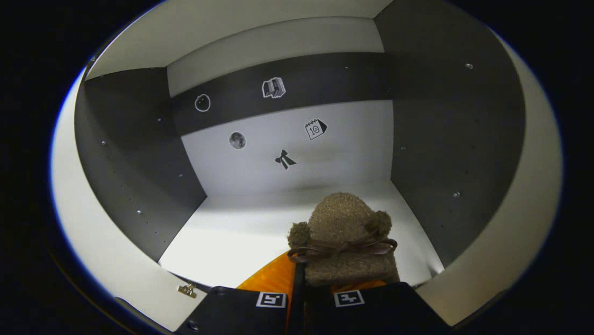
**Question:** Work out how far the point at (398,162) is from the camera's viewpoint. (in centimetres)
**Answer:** 31.4cm

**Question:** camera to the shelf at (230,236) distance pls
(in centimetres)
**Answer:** 29.4cm

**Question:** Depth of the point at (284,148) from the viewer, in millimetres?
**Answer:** 370mm

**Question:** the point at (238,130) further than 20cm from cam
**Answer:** Yes

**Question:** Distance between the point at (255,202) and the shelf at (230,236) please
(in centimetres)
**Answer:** 12.0cm

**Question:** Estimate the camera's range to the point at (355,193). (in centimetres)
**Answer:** 35.7cm

